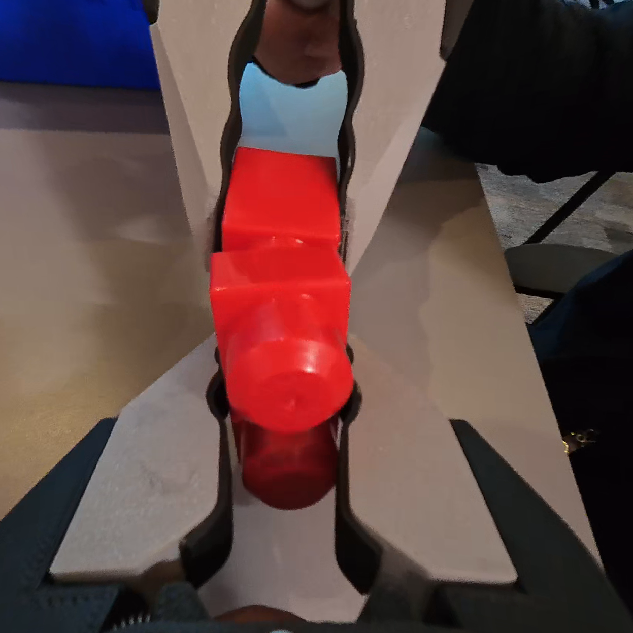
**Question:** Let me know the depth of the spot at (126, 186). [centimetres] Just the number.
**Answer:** 25.7

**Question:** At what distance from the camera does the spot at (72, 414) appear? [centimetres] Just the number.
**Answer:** 17.2

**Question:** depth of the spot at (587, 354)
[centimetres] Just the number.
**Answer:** 36.3

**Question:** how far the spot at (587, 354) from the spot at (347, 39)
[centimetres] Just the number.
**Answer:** 34.2

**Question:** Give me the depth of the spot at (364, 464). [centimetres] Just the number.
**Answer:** 7.9

